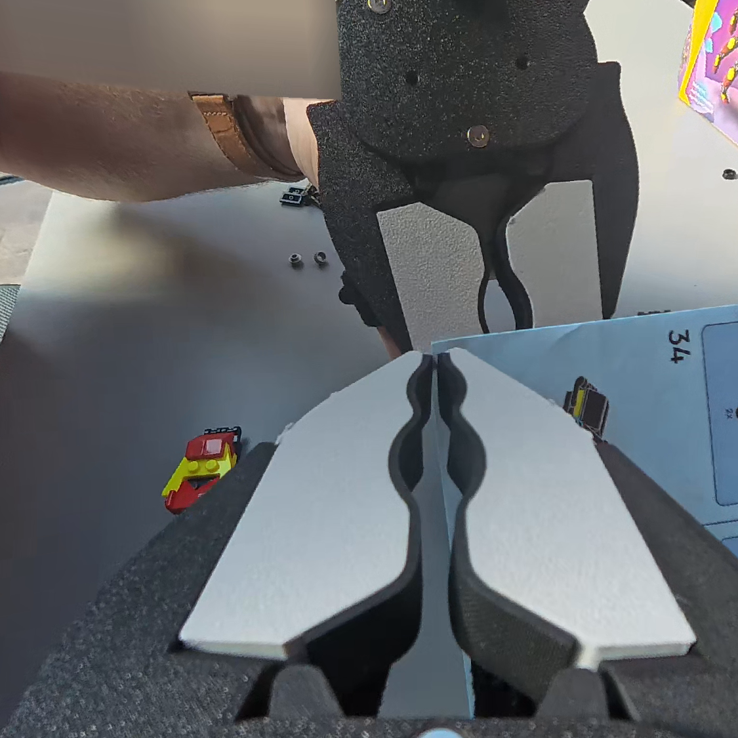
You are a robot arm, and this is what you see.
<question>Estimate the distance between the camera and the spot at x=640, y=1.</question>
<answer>0.517m</answer>
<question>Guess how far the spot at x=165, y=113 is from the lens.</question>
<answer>0.263m</answer>
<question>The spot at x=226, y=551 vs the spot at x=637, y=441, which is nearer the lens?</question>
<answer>The spot at x=226, y=551</answer>
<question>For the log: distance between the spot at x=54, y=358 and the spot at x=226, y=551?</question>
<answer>0.294m</answer>
